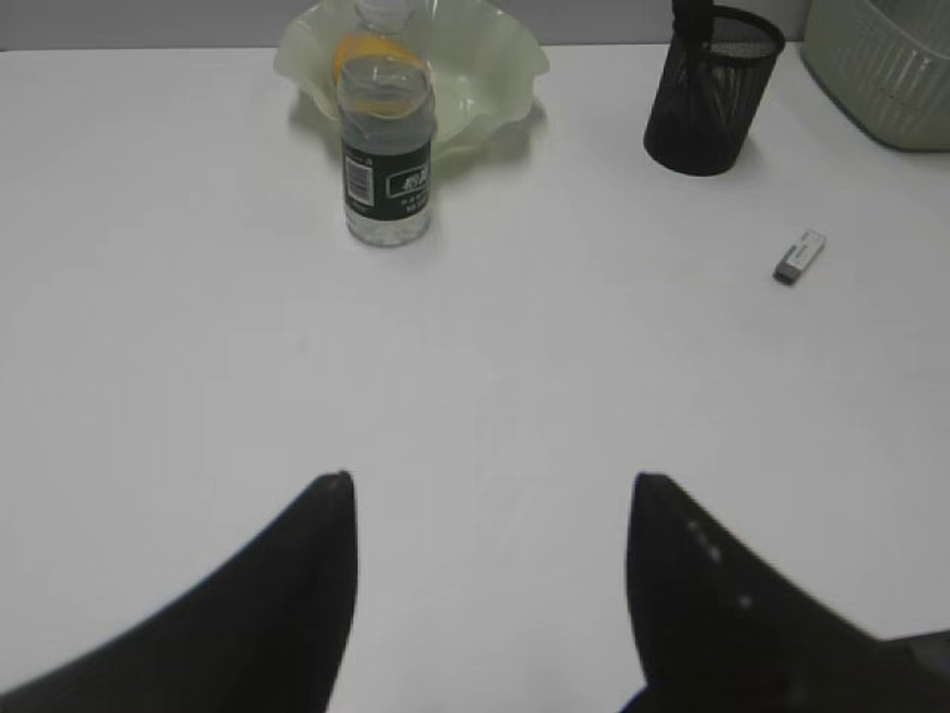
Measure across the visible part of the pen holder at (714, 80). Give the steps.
True size ≈ 7.4 cm
Edge pixels: (664, 71), (755, 110)
Size in the image = √((755 - 664)² + (110 - 71)²) = 99 px
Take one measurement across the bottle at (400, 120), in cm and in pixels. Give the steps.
True size ≈ 5.7 cm
Edge pixels: (341, 126), (433, 118)
Size in the image = √((433 - 341)² + (126 - 118)²) = 92 px
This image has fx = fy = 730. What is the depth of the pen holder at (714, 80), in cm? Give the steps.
Distance from the camera = focal length × true size / size in the image = 730 × 7.4 / 99 = 54.6 cm
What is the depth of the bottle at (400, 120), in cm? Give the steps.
Distance from the camera = focal length × true size / size in the image = 730 × 5.7 / 92 = 45.2 cm
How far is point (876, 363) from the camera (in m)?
0.47
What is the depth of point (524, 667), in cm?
32.8
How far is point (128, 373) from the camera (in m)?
0.42
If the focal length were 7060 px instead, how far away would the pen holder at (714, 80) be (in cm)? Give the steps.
Distance from the camera = focal length × true size / size in the image = 7060 × 7.4 / 99 = 527.7 cm
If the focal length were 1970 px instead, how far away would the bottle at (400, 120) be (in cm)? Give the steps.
Distance from the camera = focal length × true size / size in the image = 1970 × 5.7 / 92 = 122.1 cm
